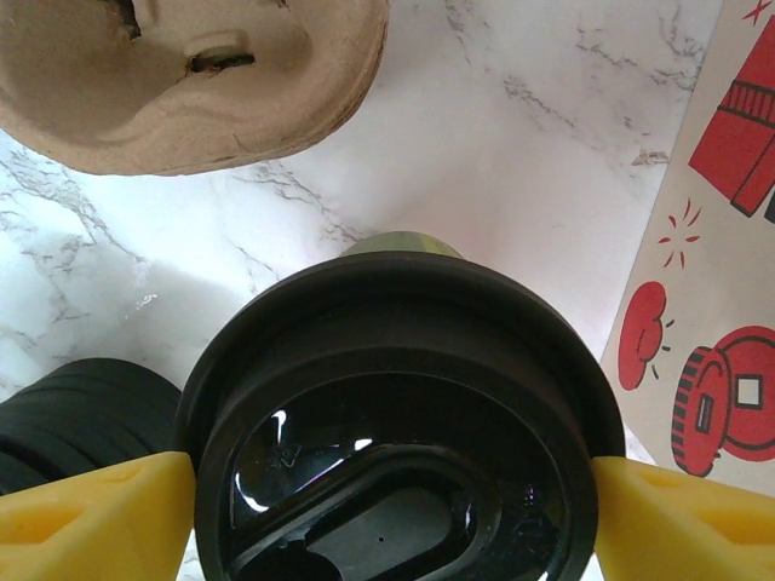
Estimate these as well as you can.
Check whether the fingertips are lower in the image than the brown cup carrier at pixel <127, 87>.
yes
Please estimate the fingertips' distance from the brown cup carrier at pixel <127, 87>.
~5.1 inches
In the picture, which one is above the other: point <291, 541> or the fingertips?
the fingertips
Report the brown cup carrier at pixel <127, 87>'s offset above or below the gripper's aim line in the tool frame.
2.7 inches up
